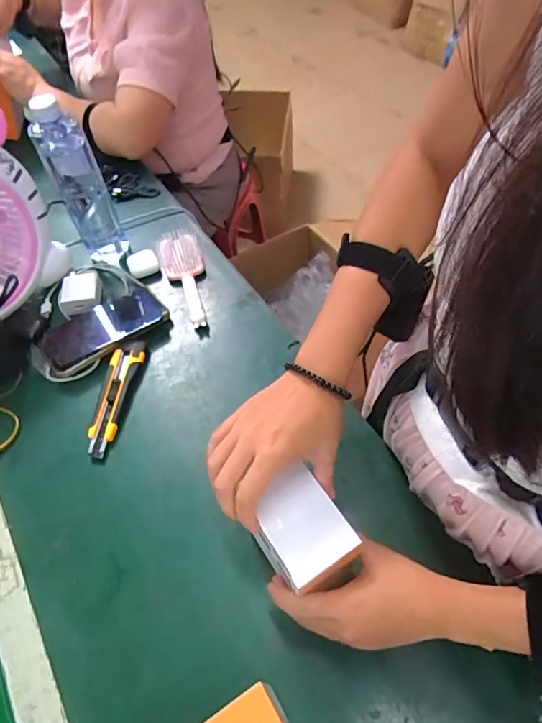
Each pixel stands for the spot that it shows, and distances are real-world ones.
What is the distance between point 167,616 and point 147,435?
0.19m

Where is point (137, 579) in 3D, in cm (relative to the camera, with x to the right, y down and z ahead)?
(-13.4, 21.8, 47.6)

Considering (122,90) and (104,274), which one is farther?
(122,90)

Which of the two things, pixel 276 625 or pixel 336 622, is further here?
pixel 276 625

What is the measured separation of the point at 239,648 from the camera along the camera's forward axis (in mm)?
439

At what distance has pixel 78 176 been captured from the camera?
65.3 centimetres

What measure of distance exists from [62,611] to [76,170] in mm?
532

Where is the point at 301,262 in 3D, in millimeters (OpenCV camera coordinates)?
(86, -280, 1344)

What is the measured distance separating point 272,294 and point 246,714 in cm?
113.0

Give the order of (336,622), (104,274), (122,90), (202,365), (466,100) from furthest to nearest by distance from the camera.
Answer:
(122,90) → (104,274) → (202,365) → (336,622) → (466,100)

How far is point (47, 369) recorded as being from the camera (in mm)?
608

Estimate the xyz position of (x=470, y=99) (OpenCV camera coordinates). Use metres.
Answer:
(0.125, -0.164, 0.297)

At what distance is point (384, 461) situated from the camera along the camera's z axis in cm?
52.6

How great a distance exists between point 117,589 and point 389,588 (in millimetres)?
268

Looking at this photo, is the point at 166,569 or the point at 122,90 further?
the point at 122,90

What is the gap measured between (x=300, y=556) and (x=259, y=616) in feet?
0.43

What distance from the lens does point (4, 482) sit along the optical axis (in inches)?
21.03

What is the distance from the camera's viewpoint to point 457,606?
1.174 feet

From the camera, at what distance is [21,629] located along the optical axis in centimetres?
44.5

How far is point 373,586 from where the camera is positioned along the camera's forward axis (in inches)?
14.90

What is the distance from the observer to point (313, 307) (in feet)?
4.22

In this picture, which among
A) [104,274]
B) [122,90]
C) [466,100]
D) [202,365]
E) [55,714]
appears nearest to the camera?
[466,100]

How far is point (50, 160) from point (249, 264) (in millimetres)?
705
